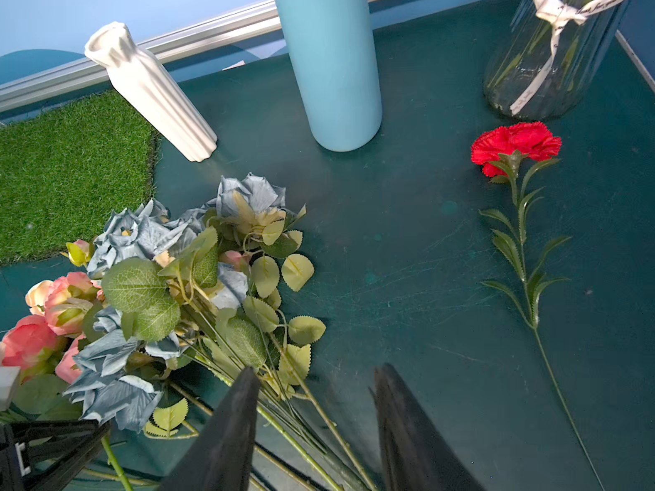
width (the vase at pixel (140, 78)) ... 5.8 cm.
farther object (the red carnation at pixel (528, 136) | the vase at pixel (140, 78)) ... The vase.
